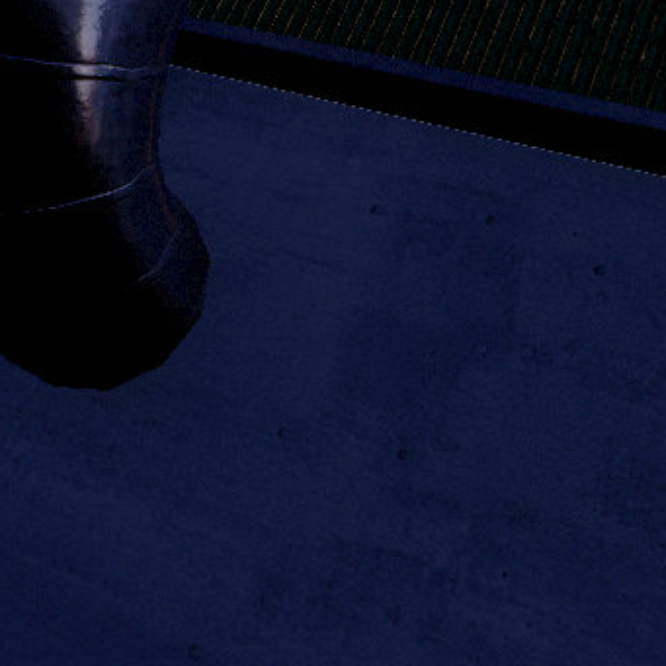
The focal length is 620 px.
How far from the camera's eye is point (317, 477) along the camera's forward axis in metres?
2.43

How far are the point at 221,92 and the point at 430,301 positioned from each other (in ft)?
4.99

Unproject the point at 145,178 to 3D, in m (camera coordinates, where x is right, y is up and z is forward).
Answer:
(-0.64, 0.53, 2.28)

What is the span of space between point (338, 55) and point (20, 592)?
2.57 m

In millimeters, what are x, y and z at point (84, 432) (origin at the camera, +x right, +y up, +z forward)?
(-1039, -428, 2737)

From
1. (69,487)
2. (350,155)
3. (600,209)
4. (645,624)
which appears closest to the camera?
(645,624)

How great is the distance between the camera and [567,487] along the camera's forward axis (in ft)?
7.16

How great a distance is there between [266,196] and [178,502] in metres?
1.39

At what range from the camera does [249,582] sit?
2.36m

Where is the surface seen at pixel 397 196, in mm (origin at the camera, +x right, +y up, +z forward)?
(291, 591, 2747)

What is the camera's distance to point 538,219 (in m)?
2.55

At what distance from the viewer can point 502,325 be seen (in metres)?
2.44

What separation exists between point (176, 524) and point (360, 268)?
1.28 m

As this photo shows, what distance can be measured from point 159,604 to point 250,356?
103 centimetres

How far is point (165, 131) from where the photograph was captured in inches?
125

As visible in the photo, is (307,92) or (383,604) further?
(307,92)

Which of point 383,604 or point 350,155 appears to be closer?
point 383,604

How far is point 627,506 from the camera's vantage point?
2.11 m

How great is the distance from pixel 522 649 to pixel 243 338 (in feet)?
5.31

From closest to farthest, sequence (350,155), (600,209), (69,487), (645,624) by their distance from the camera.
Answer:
(645,624) → (600,209) → (69,487) → (350,155)

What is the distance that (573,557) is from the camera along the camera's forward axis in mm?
2104

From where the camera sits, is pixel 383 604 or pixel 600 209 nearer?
pixel 383 604

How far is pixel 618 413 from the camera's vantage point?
223cm
